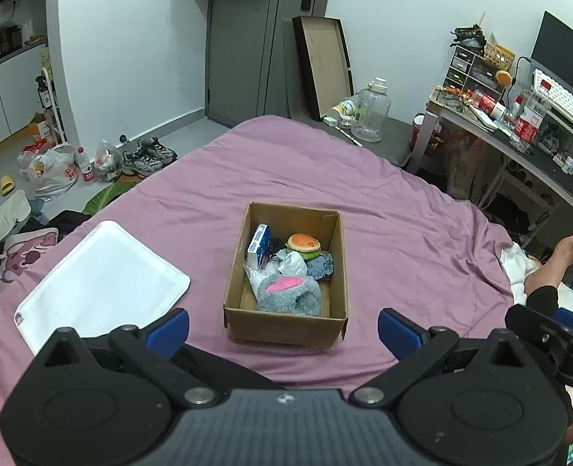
Would you say point (137, 150) is behind point (314, 309), depth-wise, from the camera's view? -> yep
How far into the scene is point (499, 233), counting from the camera in millimeters? -> around 621mm
From the camera, how far is point (329, 30) in millimeters? -> around 963mm
